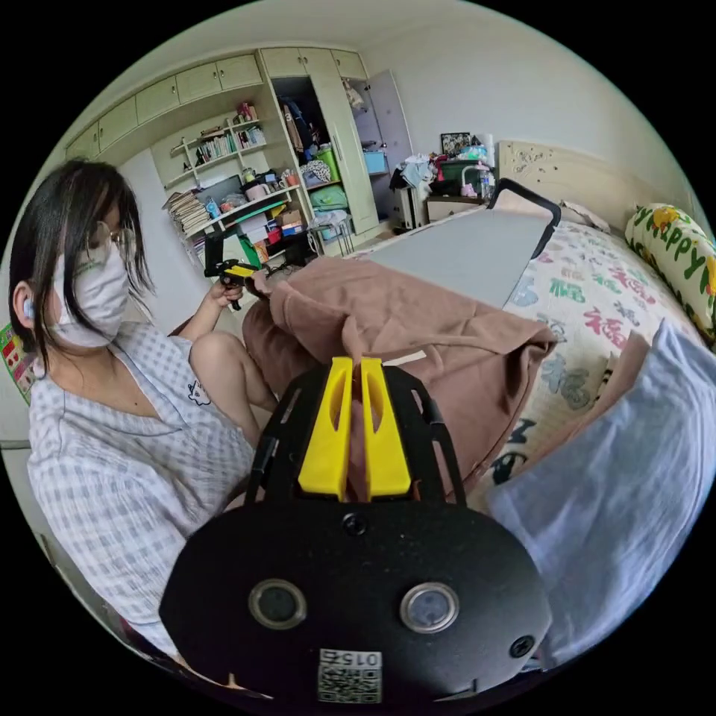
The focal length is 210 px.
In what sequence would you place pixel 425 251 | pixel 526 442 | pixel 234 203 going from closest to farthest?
pixel 526 442 < pixel 425 251 < pixel 234 203

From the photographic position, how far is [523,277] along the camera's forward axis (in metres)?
0.41

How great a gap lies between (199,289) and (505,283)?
299.1 cm

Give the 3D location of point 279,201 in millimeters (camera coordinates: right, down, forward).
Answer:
(-874, -1768, 1828)

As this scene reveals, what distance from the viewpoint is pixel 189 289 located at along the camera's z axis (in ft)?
6.67

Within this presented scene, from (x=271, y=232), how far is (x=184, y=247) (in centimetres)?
106.6

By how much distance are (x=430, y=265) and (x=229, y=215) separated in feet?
7.29

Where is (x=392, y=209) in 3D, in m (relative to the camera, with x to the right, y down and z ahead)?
(0.504, -2.277, 2.649)

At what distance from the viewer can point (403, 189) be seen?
5.763 ft

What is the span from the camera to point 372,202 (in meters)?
2.27

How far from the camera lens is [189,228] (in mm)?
1343

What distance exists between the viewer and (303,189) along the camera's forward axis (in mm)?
1762

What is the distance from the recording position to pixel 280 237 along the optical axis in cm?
221.1

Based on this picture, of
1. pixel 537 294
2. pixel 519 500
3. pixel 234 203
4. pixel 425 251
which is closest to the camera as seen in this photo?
pixel 519 500

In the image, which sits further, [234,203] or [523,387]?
[234,203]

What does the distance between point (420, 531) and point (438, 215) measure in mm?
2294

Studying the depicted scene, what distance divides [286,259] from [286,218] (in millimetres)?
650

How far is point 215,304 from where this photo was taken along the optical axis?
1.614ft

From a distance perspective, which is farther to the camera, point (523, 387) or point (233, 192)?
point (233, 192)

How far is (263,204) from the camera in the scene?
1755 millimetres

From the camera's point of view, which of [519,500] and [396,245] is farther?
[396,245]

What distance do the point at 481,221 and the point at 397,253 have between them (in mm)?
640

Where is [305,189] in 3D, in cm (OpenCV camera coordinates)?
(-57.2, -184.0, 177.5)
